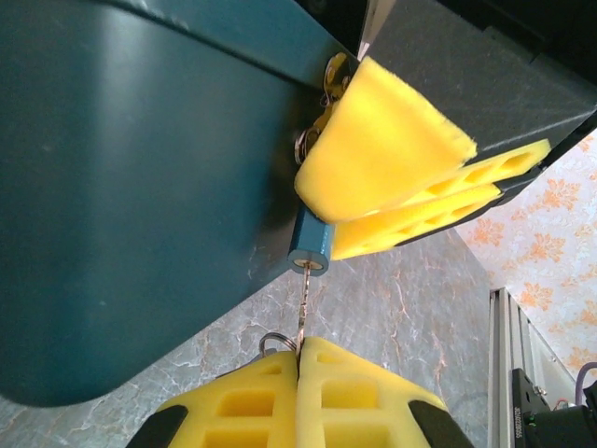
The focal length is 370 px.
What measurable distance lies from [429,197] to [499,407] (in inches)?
17.12

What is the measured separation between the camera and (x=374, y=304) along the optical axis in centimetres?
33.2

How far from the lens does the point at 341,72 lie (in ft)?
0.312

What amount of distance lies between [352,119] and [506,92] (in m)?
0.038

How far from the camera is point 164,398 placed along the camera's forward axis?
16.7 centimetres

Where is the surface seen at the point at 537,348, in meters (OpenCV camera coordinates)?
(0.406, 0.206, 0.604)

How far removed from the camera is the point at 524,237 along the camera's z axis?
0.626 metres

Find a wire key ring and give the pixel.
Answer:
(274, 337)

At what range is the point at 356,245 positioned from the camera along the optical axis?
0.108m

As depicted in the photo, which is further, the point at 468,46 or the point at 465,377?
the point at 465,377

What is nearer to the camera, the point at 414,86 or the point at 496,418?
the point at 414,86

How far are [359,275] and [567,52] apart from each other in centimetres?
26.3

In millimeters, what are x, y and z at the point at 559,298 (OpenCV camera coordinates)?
(462, 127, 632)

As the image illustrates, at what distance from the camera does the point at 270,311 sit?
24.0 centimetres

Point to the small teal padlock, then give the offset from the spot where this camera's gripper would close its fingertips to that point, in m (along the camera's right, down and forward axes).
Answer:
[312, 243], offset (0.003, -0.030, -0.003)

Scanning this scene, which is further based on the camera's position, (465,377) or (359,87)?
(465,377)

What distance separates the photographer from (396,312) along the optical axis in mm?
353

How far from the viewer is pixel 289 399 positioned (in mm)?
66

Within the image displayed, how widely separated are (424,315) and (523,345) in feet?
0.987
